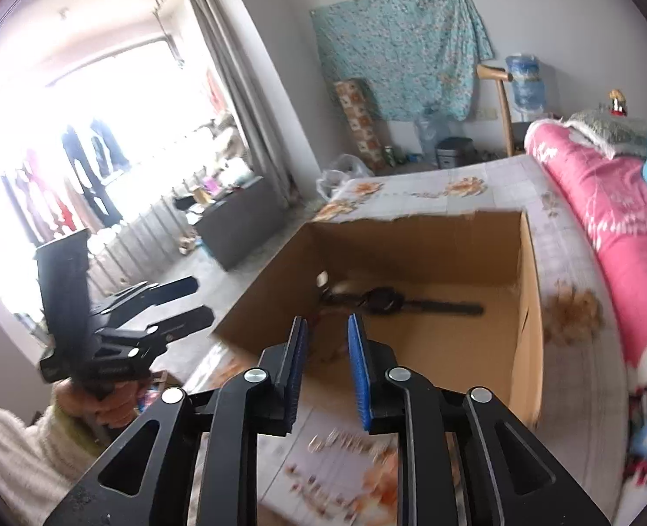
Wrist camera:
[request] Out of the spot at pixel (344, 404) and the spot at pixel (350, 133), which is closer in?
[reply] spot at pixel (344, 404)
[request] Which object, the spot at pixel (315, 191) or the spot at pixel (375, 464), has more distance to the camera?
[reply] spot at pixel (315, 191)
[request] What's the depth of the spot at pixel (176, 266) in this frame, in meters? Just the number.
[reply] 2.29
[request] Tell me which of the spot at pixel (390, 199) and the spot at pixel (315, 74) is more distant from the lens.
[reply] spot at pixel (315, 74)
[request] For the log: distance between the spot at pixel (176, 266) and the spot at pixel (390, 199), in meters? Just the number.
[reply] 2.32
